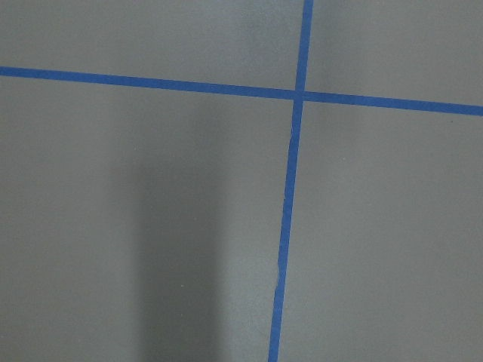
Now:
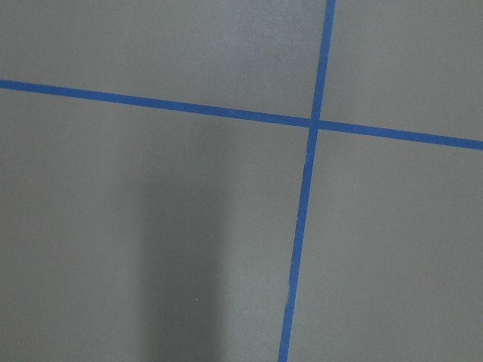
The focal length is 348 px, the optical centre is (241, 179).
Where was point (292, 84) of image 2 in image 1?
[274, 53]
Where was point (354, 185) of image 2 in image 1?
[344, 159]
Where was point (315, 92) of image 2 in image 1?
[299, 61]
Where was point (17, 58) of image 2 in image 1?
out of view
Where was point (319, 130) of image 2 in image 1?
[304, 102]
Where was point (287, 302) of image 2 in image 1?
[277, 285]
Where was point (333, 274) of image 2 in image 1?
[325, 254]
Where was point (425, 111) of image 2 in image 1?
[418, 76]
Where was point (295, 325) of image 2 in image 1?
[286, 308]
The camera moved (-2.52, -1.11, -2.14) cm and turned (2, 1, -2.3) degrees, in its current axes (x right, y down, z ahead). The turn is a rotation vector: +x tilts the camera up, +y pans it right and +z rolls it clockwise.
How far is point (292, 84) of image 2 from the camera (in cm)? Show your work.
Match in image 1: (274, 53)
Lens distortion: small
Without the rotation = (274, 53) rotated by (-2, -1, 2.3) degrees = (272, 68)
Shift in x = 272 − 292 = -20 px
Pixels from centre = 272 − 241 = 31 px
Depth = (focal length × move right − pixels from centre × move ahead) ÷ shift = (348 × (-2.52) − 31 × (-2.14)) ÷ (-20) = (-876.96 − (-66.34)) ÷ (-20) = -810.62 ÷ (-20) = 40.5 cm
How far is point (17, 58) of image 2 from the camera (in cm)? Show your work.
Match in image 1: out of view, so can't triangulate
Estimated depth ≈ 41.1 cm
